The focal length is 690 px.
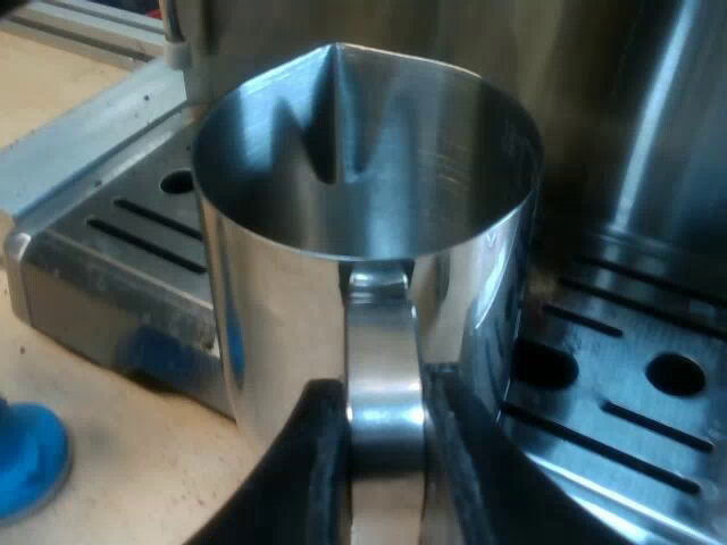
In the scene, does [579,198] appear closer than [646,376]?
No

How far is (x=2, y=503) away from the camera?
261 millimetres

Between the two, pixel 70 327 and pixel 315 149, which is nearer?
pixel 315 149

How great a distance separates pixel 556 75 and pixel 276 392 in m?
0.164

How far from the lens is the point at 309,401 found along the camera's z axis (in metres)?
0.100

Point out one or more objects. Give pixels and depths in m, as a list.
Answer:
- blue tamper (28, 454): 0.269 m
- shiny steel mug (364, 216): 0.233 m

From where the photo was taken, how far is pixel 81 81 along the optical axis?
1.700 ft

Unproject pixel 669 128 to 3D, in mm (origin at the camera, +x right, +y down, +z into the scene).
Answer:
(106, -56, 250)

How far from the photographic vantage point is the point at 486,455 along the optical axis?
8.2cm

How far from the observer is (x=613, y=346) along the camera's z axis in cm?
24.4

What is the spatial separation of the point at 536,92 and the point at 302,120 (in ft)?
0.350

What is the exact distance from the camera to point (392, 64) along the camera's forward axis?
8.11 inches

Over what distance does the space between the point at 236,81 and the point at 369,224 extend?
0.154 meters

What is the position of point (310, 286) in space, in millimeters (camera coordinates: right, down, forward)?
(-13, 0, 146)

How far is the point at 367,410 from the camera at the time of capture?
103mm

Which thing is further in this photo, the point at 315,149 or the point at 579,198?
the point at 579,198

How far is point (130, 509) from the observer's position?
269 mm

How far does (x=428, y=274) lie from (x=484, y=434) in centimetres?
6.6
